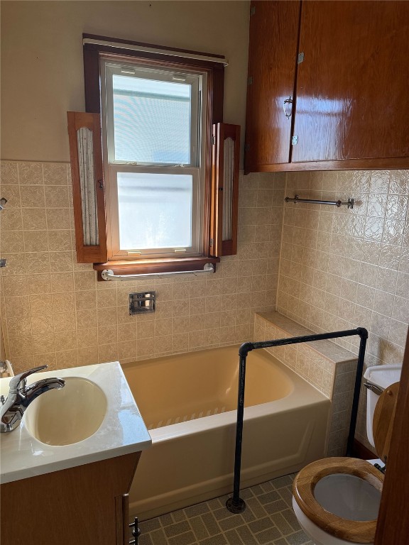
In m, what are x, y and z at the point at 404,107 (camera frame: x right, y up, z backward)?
(0.72, 0.59, -1.35)

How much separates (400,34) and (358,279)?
3.83 ft

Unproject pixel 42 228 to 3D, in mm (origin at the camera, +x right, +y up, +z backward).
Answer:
(-878, 236, -2029)

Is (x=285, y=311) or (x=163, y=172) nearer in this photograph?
(x=163, y=172)

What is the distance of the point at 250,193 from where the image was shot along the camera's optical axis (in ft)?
8.26

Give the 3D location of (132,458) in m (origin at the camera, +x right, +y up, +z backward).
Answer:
(-0.22, -0.56, -1.14)

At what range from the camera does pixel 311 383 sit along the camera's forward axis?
2.22 metres

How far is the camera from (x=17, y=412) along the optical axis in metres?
1.13

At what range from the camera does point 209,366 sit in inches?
103

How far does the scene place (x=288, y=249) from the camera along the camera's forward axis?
2625 mm

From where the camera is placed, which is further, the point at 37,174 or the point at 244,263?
the point at 244,263

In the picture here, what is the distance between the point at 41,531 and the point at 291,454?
142 cm

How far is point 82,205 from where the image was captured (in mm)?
2037

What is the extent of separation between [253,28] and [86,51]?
1004 millimetres

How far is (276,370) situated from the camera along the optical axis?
2404mm

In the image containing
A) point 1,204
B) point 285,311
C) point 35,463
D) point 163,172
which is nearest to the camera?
point 35,463

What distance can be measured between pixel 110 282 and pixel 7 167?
81 cm

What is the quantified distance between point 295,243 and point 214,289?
2.09 ft

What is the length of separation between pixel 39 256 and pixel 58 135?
65 centimetres

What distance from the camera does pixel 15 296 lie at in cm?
204

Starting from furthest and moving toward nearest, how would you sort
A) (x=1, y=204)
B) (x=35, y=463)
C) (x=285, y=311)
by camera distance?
1. (x=285, y=311)
2. (x=1, y=204)
3. (x=35, y=463)

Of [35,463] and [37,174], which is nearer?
[35,463]

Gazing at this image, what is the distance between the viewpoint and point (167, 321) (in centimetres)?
245
